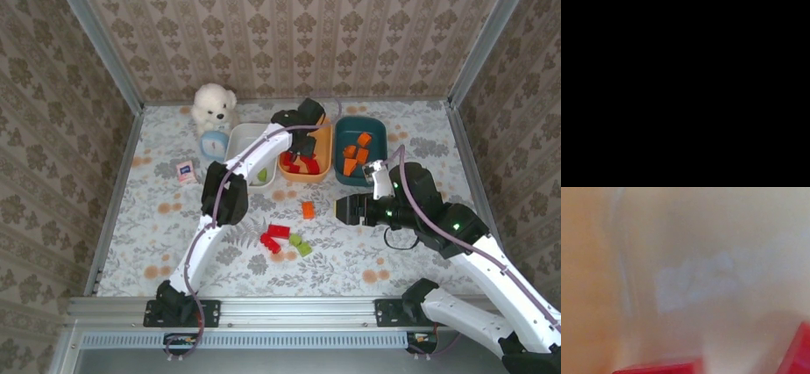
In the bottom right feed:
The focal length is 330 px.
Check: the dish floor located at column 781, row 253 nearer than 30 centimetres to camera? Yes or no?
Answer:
yes
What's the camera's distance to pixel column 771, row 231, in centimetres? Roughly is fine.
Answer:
roughly 14 centimetres
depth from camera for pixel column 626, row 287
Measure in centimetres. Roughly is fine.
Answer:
roughly 14 centimetres
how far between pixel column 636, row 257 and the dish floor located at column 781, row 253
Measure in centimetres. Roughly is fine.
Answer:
roughly 6 centimetres
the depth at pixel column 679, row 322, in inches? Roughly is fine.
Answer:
roughly 6 inches
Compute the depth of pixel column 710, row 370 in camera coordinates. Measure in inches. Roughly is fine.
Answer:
roughly 5 inches
